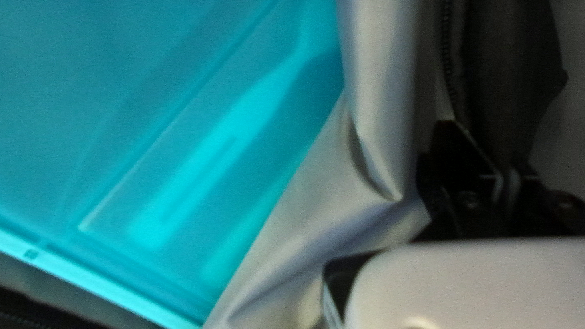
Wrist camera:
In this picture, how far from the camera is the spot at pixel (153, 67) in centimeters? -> 13.3cm
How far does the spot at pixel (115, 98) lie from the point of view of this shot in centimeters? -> 13.1cm
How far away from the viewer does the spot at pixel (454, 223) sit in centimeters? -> 11.3cm
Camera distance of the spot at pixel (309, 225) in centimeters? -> 13.4cm
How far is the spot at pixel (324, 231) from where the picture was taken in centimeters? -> 13.3cm
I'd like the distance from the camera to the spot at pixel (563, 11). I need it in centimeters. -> 45.0cm
